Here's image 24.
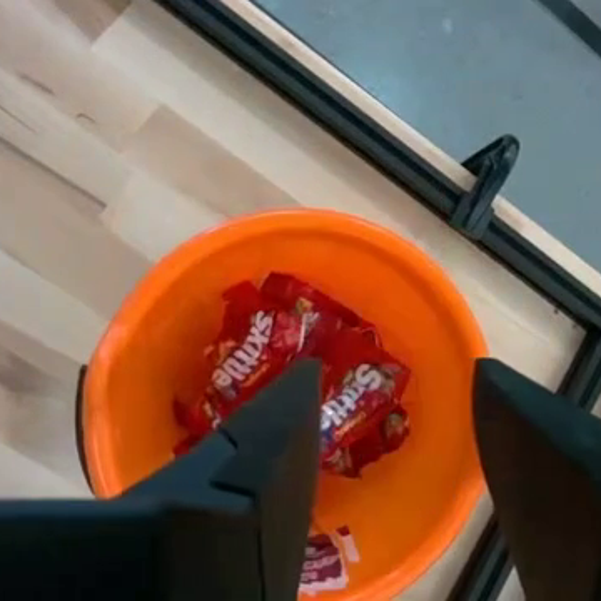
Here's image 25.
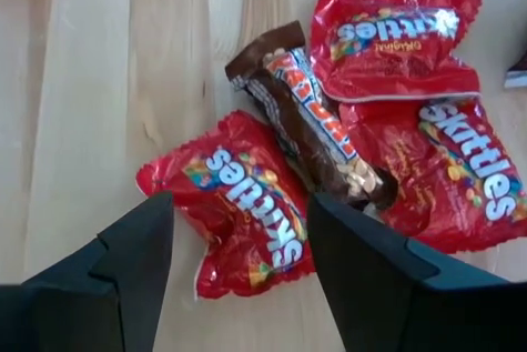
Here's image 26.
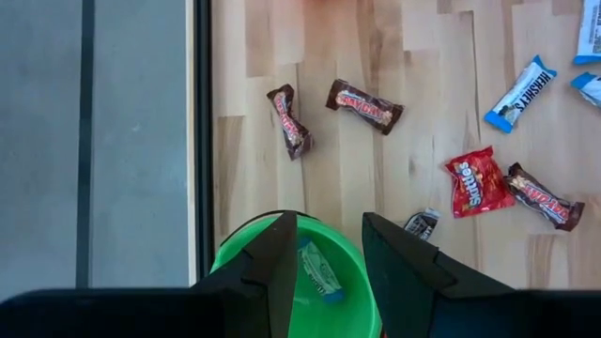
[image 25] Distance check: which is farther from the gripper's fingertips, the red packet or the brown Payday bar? the brown Payday bar
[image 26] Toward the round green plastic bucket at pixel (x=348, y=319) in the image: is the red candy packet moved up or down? down
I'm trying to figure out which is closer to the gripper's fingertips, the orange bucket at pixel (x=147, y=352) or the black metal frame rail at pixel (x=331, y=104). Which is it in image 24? the orange bucket
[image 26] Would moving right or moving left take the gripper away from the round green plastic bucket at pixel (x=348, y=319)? left
